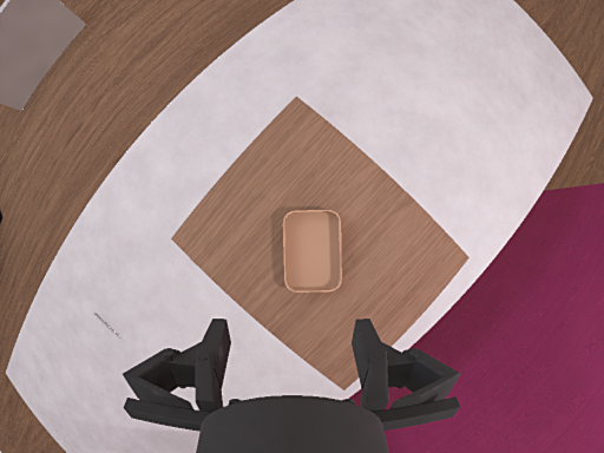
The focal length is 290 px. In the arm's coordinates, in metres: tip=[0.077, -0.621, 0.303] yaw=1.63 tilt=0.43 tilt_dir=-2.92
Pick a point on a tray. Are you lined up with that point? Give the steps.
Tray: at (312, 250)
Where the gripper would land: (306, 257)
Offset right in the image: about 0.009 m
Offset up in the image: about 0.010 m
Image right, in the arm's axes = (cos(yaw), sin(yaw)) = (cos(1.63), sin(1.63)) = (-0.059, 0.998)
Image up, in the arm's axes = (-sin(yaw), cos(yaw)) = (-0.998, -0.059)
Move = offset right * image right + offset up * image up = 0.009 * (-0.059, 0.998) + 0.010 * (-0.998, -0.059) = (-0.011, 0.008) m
Goal = tip + move = (0.077, -0.621) + (-0.011, 0.008) = (0.066, -0.613) m
Length of the move = sqrt((-0.011)^2 + 0.008^2) = 0.014 m
Lined up (within 0.02 m)? 0.014 < 0.02, so yes
